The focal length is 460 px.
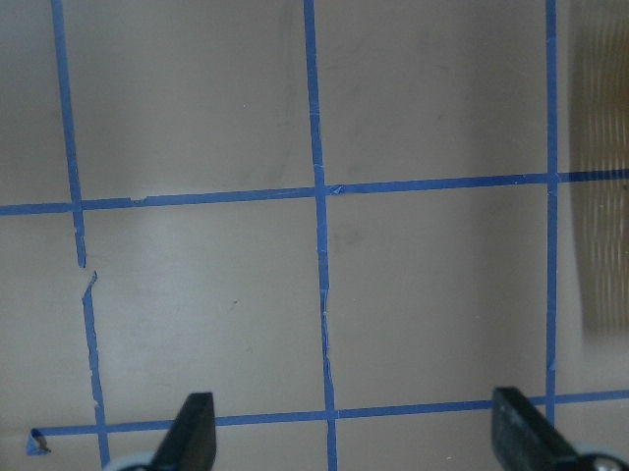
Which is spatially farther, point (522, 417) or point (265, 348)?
point (265, 348)

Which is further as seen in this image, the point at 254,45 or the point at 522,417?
the point at 254,45

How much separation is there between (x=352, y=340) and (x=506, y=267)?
0.178 m

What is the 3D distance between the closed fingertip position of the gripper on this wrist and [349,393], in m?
0.346

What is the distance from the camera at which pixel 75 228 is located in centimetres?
46.1

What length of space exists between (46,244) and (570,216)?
1.756 feet

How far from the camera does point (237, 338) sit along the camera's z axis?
478 millimetres

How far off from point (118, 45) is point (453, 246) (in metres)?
0.387

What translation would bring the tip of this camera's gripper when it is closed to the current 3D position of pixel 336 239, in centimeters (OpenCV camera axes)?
(0.9, -5.3, 30.7)

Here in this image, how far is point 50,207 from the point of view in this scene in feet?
1.503

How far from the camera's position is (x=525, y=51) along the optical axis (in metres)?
0.449

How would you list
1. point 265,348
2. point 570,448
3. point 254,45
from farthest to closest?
point 265,348
point 254,45
point 570,448

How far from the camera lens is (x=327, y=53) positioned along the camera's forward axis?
446mm

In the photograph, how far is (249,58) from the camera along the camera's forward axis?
44.5 cm

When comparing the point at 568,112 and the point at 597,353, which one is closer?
the point at 568,112

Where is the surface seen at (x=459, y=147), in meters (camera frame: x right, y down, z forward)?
(0.143, -0.088, 0.459)

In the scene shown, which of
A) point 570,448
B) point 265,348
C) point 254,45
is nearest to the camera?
point 570,448

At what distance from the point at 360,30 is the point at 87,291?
0.379 m

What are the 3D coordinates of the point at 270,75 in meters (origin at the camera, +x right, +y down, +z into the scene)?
(-0.045, -0.157, 0.448)

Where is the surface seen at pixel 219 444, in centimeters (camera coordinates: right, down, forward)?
(-10.4, 22.5, 49.1)

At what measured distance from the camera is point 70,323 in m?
0.472

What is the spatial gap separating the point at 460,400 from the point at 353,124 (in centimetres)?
31.4

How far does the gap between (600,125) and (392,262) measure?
0.822 feet

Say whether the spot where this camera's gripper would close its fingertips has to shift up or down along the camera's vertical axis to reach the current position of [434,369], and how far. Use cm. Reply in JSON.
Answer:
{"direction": "down", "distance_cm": 8.5}

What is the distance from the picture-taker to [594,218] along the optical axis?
0.470 m

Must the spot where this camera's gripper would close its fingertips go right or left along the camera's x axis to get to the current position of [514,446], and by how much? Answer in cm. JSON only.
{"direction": "right", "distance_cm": 4.4}

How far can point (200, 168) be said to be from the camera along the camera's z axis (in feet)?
1.499
